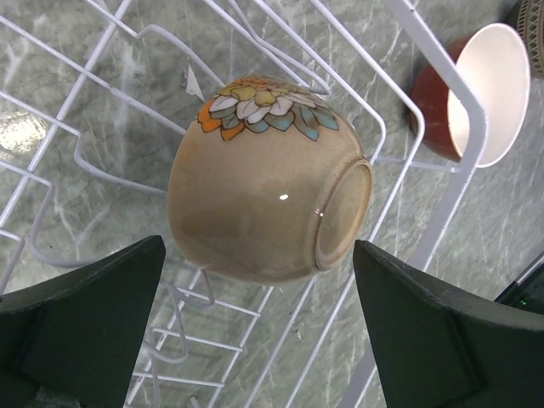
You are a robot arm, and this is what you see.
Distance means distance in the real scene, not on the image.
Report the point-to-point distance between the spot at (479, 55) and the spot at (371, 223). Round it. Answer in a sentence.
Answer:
Measured point to point, the spot at (479, 55) and the spot at (371, 223) are 7 inches apart.
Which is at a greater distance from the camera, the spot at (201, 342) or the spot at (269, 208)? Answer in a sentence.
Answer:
Measured from the camera, the farther of the spot at (201, 342) and the spot at (269, 208) is the spot at (201, 342).
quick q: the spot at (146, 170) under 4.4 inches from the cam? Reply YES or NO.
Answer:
NO.
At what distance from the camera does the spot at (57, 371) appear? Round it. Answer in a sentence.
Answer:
Judging by eye, the spot at (57, 371) is 3 inches from the camera.
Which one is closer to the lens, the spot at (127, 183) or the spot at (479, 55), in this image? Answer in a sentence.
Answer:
The nearer to the camera, of the spot at (127, 183) and the spot at (479, 55), is the spot at (127, 183).
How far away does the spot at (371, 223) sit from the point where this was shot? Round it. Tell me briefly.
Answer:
The spot at (371, 223) is at a depth of 13 inches.
